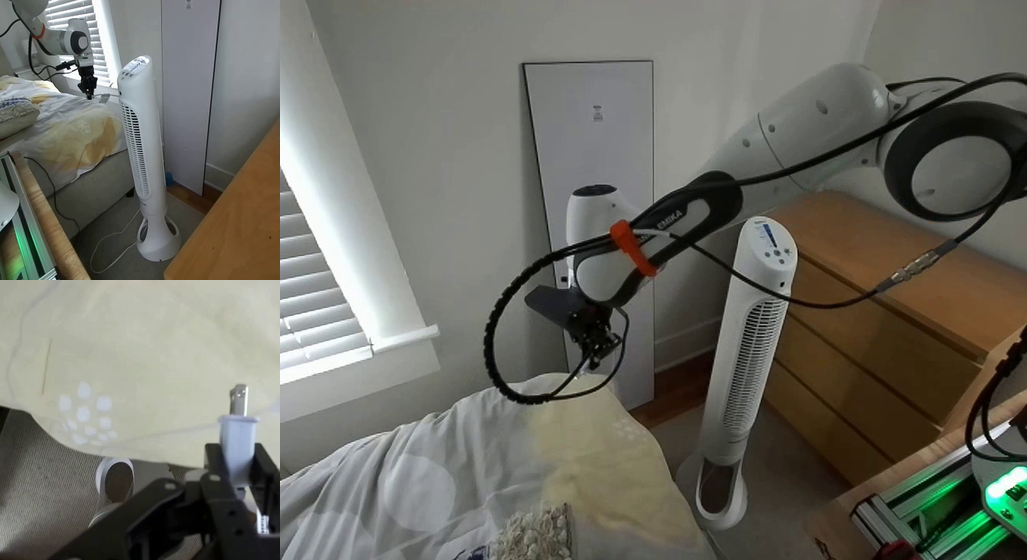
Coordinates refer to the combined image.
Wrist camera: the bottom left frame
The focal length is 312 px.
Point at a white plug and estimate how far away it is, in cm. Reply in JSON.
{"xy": [237, 439], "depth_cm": 15.2}
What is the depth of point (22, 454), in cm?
102.8
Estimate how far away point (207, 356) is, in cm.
24.8
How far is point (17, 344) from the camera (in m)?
0.247
